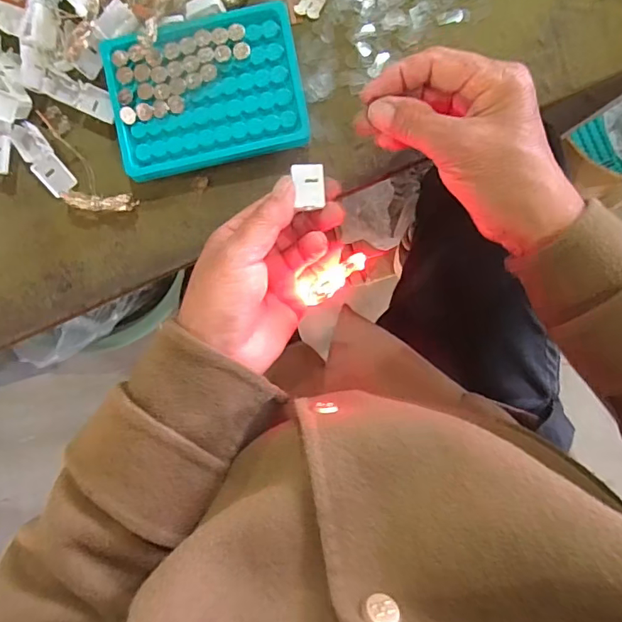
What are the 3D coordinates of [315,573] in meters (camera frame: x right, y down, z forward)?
(0.002, 0.116, 0.209)

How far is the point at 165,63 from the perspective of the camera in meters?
0.31

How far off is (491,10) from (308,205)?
195 mm

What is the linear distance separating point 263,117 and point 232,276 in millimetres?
130

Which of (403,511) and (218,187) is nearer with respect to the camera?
(403,511)

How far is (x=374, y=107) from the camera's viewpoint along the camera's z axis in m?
0.27

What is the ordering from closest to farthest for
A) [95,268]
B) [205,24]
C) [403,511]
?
[403,511], [205,24], [95,268]

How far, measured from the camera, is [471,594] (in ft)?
0.60

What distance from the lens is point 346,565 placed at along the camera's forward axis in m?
0.21

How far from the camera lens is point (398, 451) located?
22.7 cm

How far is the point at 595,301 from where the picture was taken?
260 millimetres

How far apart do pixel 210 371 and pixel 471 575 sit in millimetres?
155

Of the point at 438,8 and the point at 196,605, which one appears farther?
the point at 438,8

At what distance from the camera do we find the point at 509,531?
0.603ft

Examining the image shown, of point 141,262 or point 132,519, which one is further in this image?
point 141,262

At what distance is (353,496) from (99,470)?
0.449 ft

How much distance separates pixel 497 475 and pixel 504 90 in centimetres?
19.0

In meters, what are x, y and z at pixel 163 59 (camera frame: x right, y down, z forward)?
(-0.099, -0.169, 0.313)

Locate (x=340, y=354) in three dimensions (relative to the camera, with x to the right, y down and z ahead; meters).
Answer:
(0.023, 0.034, 0.374)

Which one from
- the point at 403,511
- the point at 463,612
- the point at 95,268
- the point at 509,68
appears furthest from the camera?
the point at 95,268

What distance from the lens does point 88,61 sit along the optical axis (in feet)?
1.09

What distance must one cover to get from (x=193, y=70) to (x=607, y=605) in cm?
35.2

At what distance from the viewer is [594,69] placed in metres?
0.32
